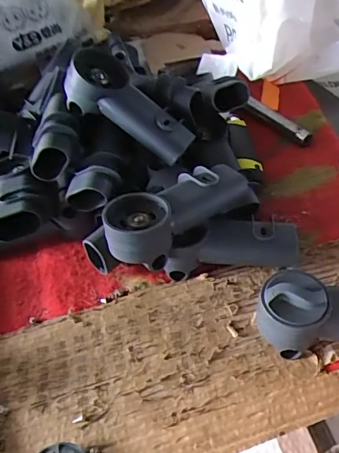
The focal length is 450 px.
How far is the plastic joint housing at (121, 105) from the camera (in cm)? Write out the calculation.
Opposite edges: (67, 68), (193, 140)
Real size ≈ 17.3 cm
Size in the image = √((193 − 67)² + (140 − 68)²) = 145 px
Depth = focal length × real size ÷ size in the image = 450 × 17.3 ÷ 145 = 53.7 cm
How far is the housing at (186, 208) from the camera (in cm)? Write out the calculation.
Opposite edges: (111, 254), (239, 172)
Real size ≈ 16.7 cm
Size in the image = √((239 − 111)² + (254 − 172)²) = 152 px
Depth = focal length × real size ÷ size in the image = 450 × 16.7 ÷ 152 = 49.4 cm
